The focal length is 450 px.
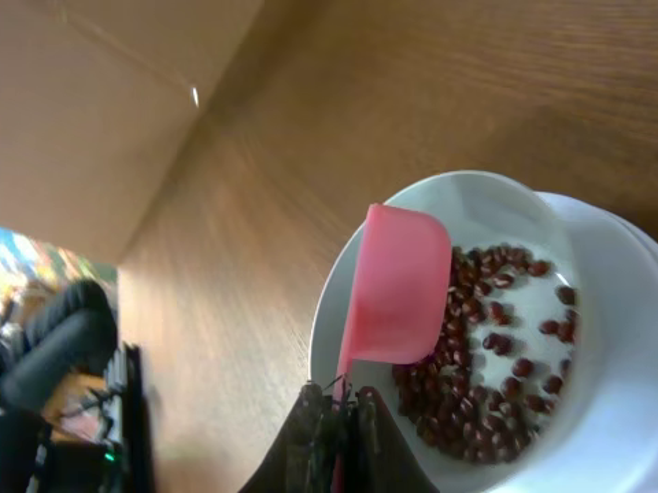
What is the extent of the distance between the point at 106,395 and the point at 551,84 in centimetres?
60.8

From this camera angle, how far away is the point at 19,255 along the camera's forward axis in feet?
8.37

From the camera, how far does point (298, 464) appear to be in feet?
0.20

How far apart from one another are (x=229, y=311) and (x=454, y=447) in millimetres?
339

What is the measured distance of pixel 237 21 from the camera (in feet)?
2.78

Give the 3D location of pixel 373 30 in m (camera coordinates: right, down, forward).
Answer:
(0.047, -0.226, 0.462)

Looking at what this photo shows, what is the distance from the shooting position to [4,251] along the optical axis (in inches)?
98.95

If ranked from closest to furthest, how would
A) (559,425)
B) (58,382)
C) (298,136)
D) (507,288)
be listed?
(559,425), (507,288), (298,136), (58,382)

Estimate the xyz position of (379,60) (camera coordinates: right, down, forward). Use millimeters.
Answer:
(49, -180, 429)

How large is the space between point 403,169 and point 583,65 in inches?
5.33

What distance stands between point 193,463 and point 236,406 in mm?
78

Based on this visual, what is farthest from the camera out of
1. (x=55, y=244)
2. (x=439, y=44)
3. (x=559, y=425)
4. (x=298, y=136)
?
(x=55, y=244)

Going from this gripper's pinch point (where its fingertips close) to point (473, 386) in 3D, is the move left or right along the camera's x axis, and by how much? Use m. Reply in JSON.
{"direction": "right", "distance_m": 0.055}

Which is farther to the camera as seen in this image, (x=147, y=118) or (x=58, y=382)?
(x=58, y=382)

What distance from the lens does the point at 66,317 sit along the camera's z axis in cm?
164.6

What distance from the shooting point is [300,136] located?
1.640 ft

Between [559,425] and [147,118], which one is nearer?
[559,425]

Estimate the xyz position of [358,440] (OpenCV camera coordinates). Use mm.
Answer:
(5, 30, 70)

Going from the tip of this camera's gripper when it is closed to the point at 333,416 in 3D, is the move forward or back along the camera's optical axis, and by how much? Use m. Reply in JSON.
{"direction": "back", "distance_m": 0.018}

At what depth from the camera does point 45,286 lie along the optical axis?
2.69 metres

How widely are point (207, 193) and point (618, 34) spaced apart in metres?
0.56

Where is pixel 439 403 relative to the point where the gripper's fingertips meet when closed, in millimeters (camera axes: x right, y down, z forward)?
(43, 32, 92)

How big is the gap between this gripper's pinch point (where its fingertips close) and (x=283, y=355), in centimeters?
28.5

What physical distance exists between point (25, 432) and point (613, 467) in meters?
0.49

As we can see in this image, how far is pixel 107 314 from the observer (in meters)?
1.68

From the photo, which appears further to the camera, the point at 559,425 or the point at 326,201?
the point at 326,201

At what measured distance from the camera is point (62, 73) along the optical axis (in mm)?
789
